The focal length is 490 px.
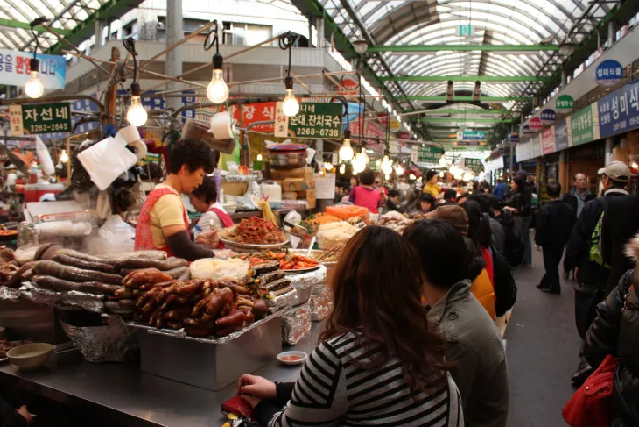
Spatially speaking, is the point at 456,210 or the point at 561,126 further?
the point at 561,126

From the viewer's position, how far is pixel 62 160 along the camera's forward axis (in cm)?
1180

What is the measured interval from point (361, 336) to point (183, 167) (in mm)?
2367

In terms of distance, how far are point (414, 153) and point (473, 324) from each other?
21.6 meters

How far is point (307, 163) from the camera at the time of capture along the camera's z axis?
1062 cm

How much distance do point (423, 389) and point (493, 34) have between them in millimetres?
21772

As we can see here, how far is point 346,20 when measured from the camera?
15883 millimetres

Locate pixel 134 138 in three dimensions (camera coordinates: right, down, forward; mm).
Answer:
(-1688, -678, 4445)

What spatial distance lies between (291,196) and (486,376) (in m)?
7.82

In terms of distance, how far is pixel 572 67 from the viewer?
19359mm

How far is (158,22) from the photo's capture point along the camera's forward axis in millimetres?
16891

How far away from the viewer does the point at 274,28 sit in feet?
56.8

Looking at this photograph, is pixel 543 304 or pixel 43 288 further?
pixel 543 304

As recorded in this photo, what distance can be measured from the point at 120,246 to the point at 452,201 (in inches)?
245

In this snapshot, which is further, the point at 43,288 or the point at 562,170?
the point at 562,170

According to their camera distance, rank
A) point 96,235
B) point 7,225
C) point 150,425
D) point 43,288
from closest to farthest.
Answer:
point 150,425, point 43,288, point 96,235, point 7,225

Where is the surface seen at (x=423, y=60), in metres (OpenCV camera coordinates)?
(5.16, -7.58, 24.27)

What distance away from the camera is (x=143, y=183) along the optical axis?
6.77 meters

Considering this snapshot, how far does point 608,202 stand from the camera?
447 cm

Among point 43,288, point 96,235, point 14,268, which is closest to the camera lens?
point 43,288

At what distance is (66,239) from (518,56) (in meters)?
22.3

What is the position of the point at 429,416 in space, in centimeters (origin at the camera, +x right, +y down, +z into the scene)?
(32, 60, 143)

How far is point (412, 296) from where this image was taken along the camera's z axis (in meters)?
1.47
